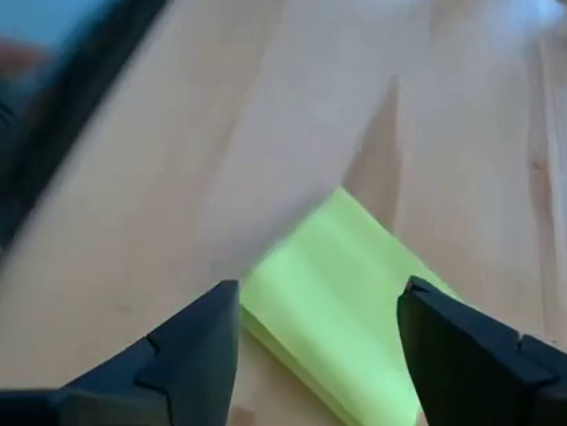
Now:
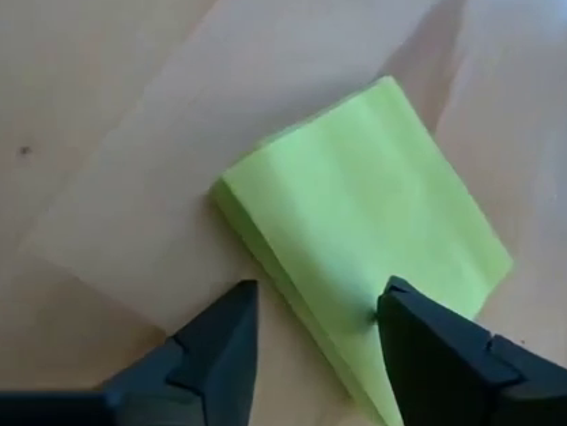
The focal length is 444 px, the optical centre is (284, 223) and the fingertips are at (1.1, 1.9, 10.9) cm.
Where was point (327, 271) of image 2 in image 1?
[321, 346]
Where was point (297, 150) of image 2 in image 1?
[281, 266]
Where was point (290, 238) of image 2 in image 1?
[289, 329]
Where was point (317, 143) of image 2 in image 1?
[296, 256]
